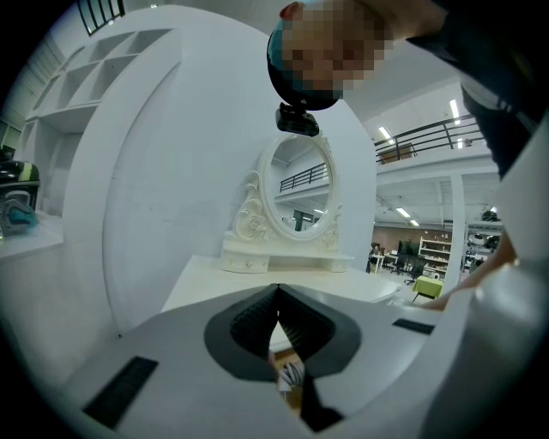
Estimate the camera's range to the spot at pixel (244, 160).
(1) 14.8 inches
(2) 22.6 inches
2
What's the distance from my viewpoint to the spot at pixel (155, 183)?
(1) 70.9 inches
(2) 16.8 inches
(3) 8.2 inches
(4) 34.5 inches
2
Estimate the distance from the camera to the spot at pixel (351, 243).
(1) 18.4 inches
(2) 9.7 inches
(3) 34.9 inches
3
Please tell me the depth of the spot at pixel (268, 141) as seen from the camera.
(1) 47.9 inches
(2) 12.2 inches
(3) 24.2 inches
3
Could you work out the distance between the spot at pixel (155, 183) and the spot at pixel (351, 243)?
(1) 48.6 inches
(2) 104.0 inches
1
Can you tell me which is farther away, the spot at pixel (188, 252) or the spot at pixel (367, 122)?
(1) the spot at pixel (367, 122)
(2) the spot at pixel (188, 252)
1
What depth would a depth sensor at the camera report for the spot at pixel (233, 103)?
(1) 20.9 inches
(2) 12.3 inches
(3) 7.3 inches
1
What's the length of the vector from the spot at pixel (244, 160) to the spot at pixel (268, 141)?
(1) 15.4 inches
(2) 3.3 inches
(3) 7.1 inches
3
